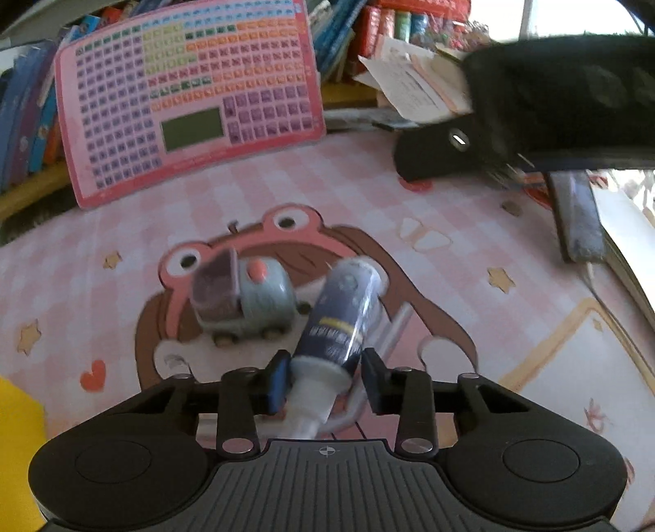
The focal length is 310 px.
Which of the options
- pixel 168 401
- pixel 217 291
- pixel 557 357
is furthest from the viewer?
pixel 557 357

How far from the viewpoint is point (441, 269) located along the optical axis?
0.738 feet

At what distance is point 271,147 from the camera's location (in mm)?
330

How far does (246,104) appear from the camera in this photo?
297mm

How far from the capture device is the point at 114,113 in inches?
9.27

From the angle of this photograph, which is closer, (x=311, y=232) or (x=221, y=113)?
(x=311, y=232)

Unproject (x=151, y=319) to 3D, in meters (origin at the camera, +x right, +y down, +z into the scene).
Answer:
(-0.123, 0.026, 0.186)

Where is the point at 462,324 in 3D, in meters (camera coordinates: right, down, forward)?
(0.091, 0.029, 0.194)

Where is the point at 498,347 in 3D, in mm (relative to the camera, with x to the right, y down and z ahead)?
(115, 44, 182)

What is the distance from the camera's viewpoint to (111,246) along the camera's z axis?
9.09 inches

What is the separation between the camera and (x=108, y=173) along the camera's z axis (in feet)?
0.853

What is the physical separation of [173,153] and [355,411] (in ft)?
1.025

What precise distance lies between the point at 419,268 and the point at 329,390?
134 millimetres

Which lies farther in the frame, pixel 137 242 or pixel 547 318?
pixel 137 242

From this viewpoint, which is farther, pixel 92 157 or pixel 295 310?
pixel 92 157

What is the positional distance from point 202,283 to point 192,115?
0.771 ft

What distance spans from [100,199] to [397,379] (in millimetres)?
351

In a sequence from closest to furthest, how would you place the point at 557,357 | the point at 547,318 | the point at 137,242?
1. the point at 557,357
2. the point at 547,318
3. the point at 137,242

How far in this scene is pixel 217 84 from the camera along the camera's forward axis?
0.273 m

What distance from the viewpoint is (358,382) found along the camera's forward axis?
16.7cm

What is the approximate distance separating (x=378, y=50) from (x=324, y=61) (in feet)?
0.292

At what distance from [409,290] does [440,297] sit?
0.078ft

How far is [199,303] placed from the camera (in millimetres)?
154
